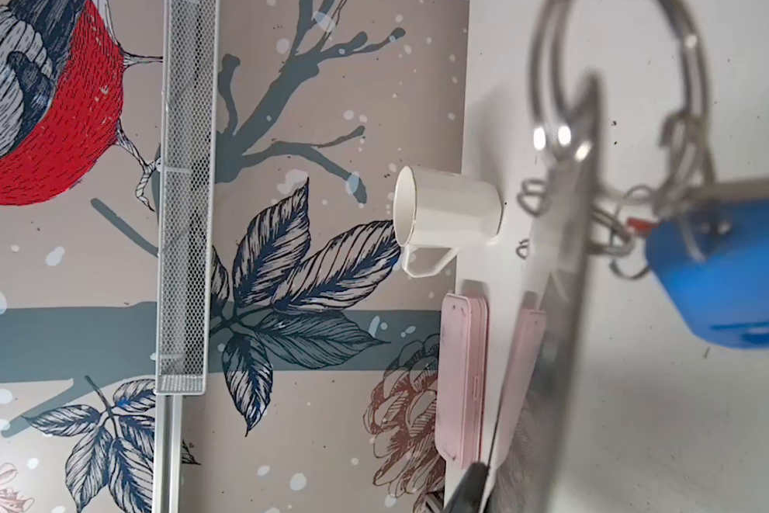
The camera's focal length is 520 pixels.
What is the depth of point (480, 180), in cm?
66.2
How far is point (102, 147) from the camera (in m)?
0.63
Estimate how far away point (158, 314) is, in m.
0.62
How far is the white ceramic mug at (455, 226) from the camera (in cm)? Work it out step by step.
True size ≈ 12.3 cm
Edges: (393, 218), (497, 233)
Size in the image = √((497 − 393)² + (233 − 218)²) = 105 px
Distance = focal length × true size ÷ size in the image = 520 × 12.3 ÷ 105 = 60.9 cm
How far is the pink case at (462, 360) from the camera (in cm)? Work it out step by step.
True size ≈ 19.7 cm
Edges: (456, 467), (466, 296)
Size in the image = √((466 − 456)² + (467 − 296)²) = 171 px
Distance = focal length × true size ÷ size in the image = 520 × 19.7 ÷ 171 = 59.9 cm
